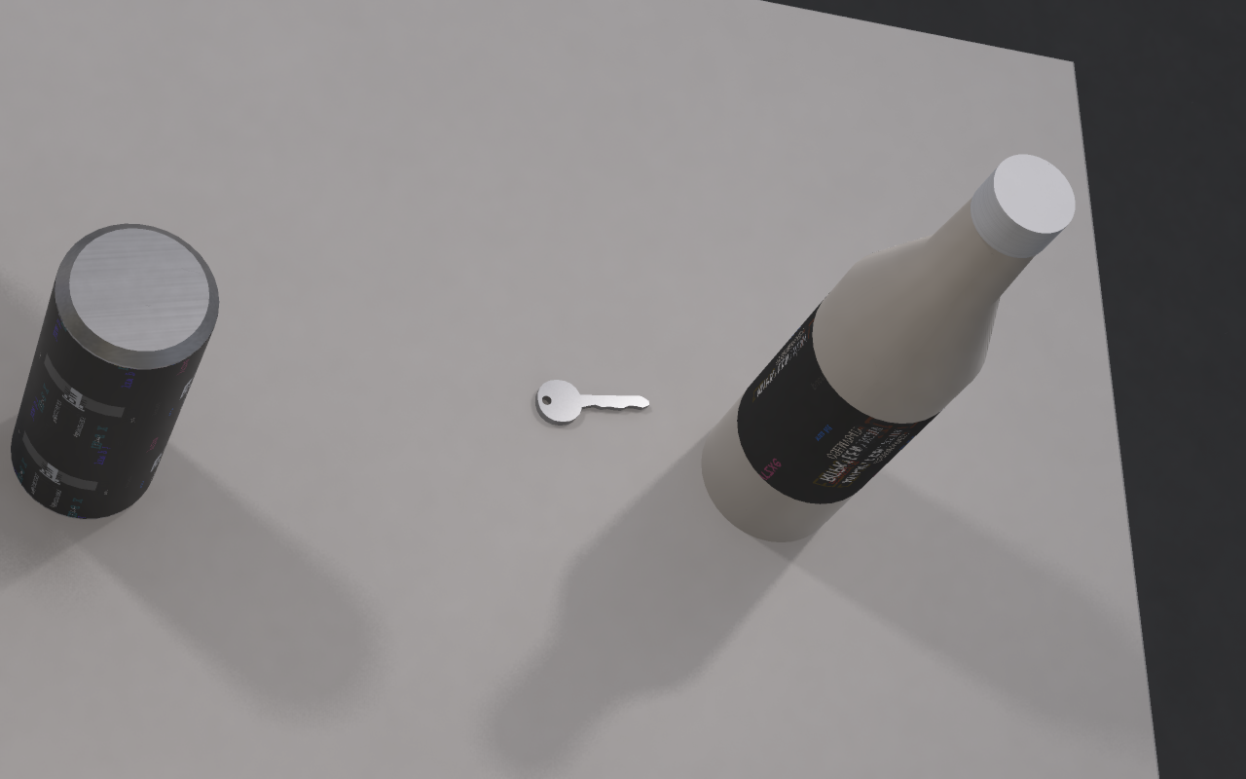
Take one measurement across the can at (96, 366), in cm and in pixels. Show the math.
Real size ~ 5.1 cm
Edges: (37, 347), (185, 396)
Size in pixels = sqrt((185 - 37)**2 + (396 - 347)**2) = 156 px
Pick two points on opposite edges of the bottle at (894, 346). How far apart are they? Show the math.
Real size ~ 5.8 cm
Edges: (831, 291), (953, 397)
Size in pixels = sqrt((953 - 831)**2 + (397 - 291)**2) = 162 px
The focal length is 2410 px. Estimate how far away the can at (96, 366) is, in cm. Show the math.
Depth = focal length * real size / size in pixels = 2410 * 5.1 / 156 = 78.8 cm
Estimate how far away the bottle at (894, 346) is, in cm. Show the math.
Depth = focal length * real size / size in pixels = 2410 * 5.8 / 162 = 86.3 cm
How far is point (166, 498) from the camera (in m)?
0.90
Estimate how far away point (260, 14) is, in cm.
100.3
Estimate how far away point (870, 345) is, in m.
0.85
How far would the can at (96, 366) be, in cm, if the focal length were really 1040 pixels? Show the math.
Depth = focal length * real size / size in pixels = 1040 * 5.1 / 156 = 34.0 cm
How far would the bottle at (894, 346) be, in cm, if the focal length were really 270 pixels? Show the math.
Depth = focal length * real size / size in pixels = 270 * 5.8 / 162 = 9.7 cm
